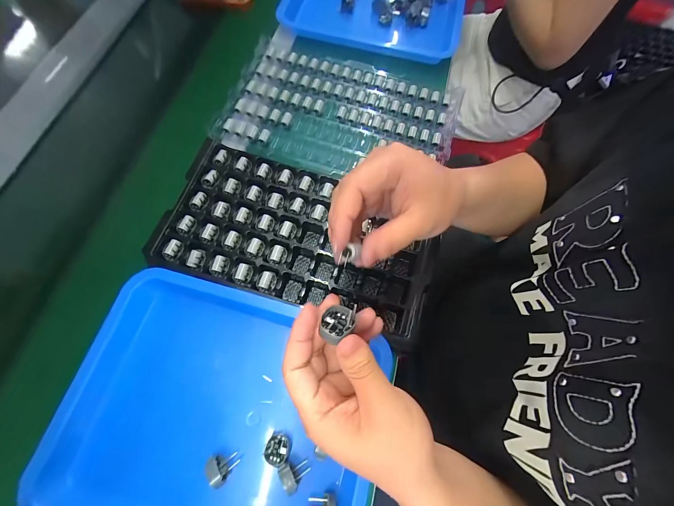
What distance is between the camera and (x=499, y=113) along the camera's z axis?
700mm

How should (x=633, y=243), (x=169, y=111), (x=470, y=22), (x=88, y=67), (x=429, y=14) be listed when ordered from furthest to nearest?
(x=169, y=111), (x=88, y=67), (x=470, y=22), (x=429, y=14), (x=633, y=243)

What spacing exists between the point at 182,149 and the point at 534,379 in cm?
188.5

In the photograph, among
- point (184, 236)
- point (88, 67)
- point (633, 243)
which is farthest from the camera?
point (88, 67)

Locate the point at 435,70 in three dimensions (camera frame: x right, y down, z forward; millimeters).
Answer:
(184, -341, 543)

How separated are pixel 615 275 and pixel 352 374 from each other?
7.83 inches

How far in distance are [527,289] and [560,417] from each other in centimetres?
10.3

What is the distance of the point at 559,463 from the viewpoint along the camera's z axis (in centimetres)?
19.6

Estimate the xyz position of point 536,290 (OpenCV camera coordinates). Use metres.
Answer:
(0.176, 0.033, 0.257)

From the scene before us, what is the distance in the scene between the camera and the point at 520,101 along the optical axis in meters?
0.682

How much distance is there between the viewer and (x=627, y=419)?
0.171m

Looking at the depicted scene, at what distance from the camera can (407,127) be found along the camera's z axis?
0.467 meters

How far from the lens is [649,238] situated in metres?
0.195

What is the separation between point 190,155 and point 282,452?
5.788 feet

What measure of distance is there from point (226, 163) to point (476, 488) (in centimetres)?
46.6

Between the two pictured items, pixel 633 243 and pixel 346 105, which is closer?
pixel 633 243

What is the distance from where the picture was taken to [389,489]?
7.76 inches

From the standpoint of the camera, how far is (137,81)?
51.84 inches

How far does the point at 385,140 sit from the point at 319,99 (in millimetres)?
132

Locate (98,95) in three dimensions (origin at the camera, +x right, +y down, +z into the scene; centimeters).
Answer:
(-112.4, -74.3, 137.4)

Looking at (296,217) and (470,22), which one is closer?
(296,217)

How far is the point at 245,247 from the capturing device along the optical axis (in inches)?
15.33

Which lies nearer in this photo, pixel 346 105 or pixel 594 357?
pixel 594 357
